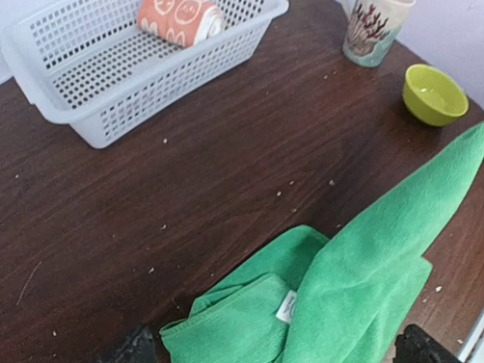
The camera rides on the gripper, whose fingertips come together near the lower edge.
### The narrow green towel strip at (359, 279): left or right of the hand?
A. right
B. left
A.

### would 30cm of forward travel leave the gripper short of the narrow green towel strip at (359, 279)
A. No
B. Yes
A.

